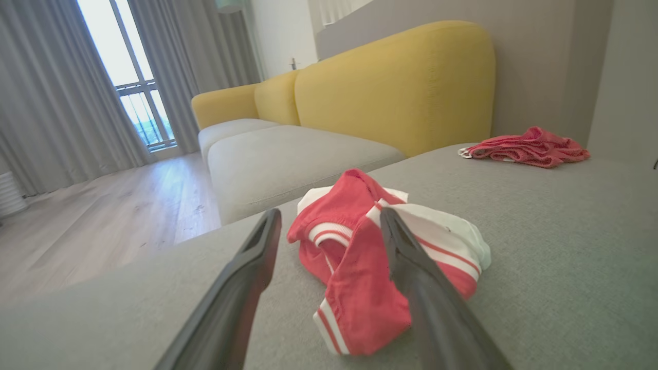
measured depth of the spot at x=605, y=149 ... 79.3 centimetres.
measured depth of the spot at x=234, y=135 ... 145.5 centimetres.
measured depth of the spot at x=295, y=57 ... 215.1 centimetres.
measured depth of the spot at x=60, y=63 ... 253.5 centimetres.
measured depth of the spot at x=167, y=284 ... 28.5 centimetres.
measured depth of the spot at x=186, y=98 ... 314.9 centimetres.
